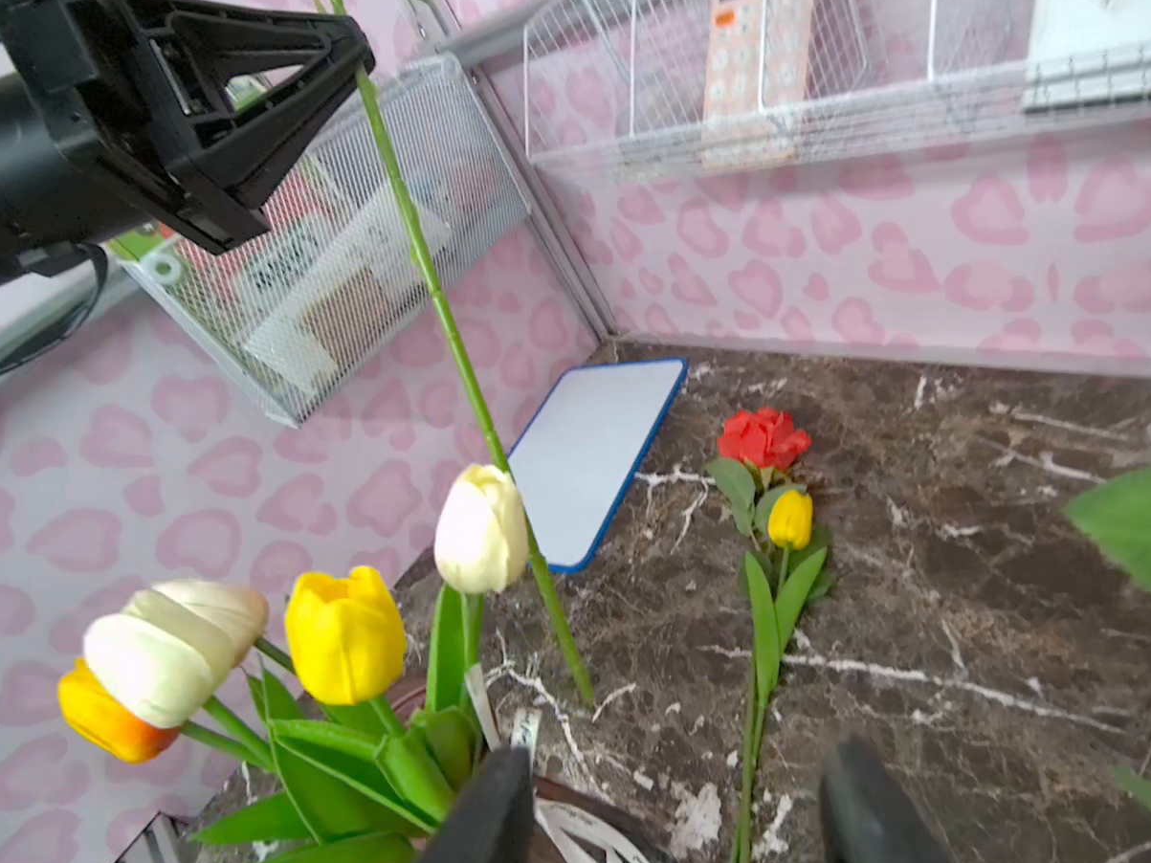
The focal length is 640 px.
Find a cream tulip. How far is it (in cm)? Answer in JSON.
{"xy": [482, 532], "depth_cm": 23.9}
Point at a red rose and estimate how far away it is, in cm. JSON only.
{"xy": [763, 441], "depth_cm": 57.8}
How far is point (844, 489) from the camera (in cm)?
56.5
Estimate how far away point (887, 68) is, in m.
0.50
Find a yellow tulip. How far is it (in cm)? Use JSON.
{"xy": [342, 620], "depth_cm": 19.9}
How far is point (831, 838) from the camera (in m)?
0.09
